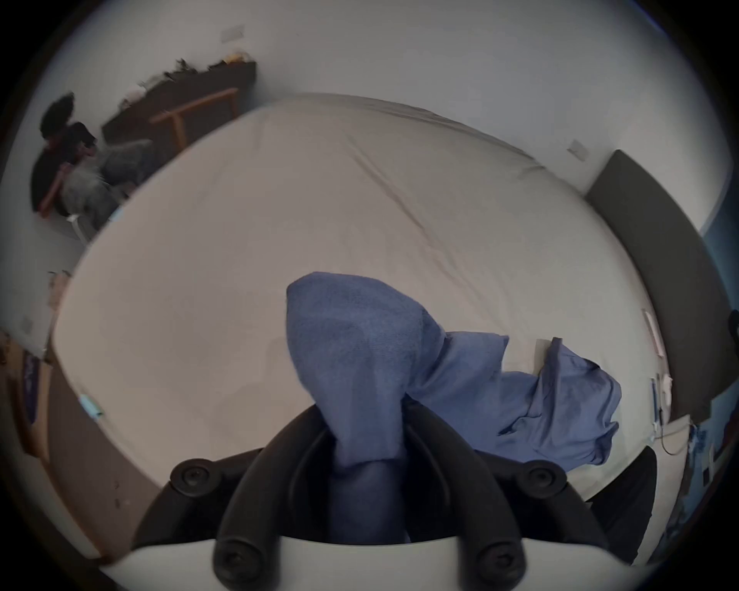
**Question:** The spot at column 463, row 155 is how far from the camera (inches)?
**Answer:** Seen from the camera, the spot at column 463, row 155 lies at a depth of 21 inches.

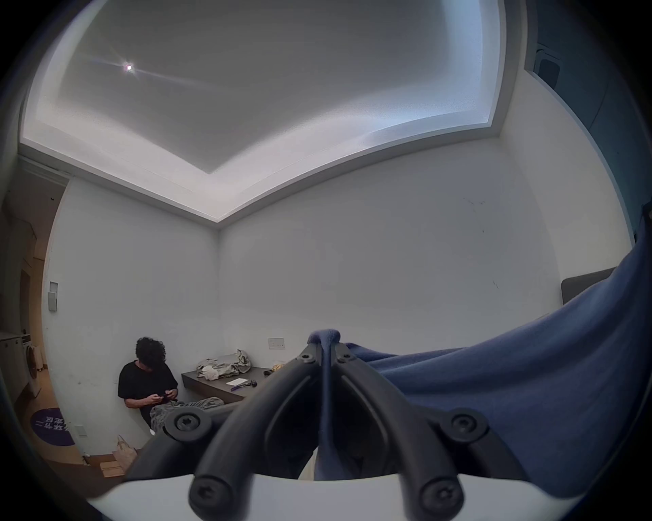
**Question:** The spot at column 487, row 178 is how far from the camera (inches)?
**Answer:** Seen from the camera, the spot at column 487, row 178 lies at a depth of 43 inches.

